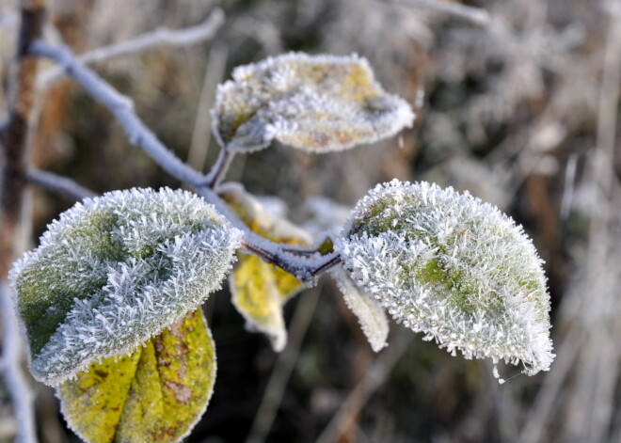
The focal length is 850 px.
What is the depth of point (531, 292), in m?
0.13
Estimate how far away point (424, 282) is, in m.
0.13
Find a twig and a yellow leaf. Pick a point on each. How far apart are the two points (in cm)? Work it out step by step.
Twig: at (173, 162), depth ≈ 16.1 cm
Yellow leaf: at (307, 105), depth ≈ 16.7 cm
Difference in the image plane ≈ 2.8 cm
Depth difference = 16.7 − 16.1 = 0.6 cm
Distance = √(difference in the image plane² + depth difference²) = √(2.8² + 0.6²) = 2.9 cm
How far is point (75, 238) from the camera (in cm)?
13.5
